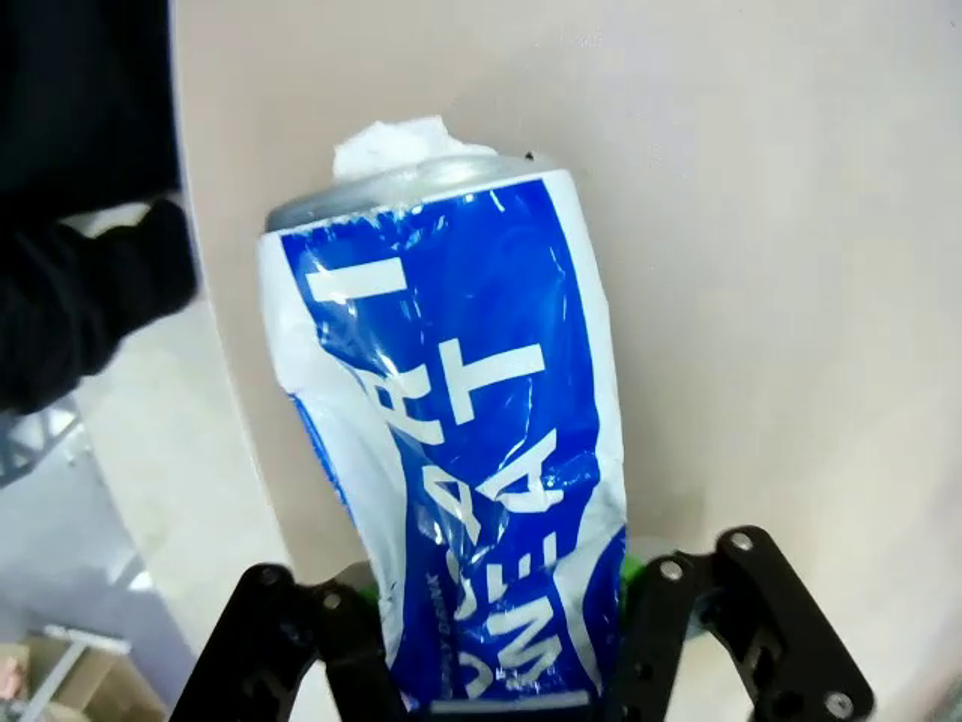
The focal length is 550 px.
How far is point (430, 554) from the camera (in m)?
0.098
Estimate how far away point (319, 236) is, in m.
0.085
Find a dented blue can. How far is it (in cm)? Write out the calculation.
Location: (453, 423)
Edge pixels: (326, 470), (621, 435)
Size in pixels = √((621 - 326)² + (470 - 435)²) = 297 px
Actual size ≈ 5.4 cm
Depth = focal length × actual size / size in pixels = 550 × 5.4 / 297 = 10.0 cm
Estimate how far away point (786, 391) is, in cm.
13.1
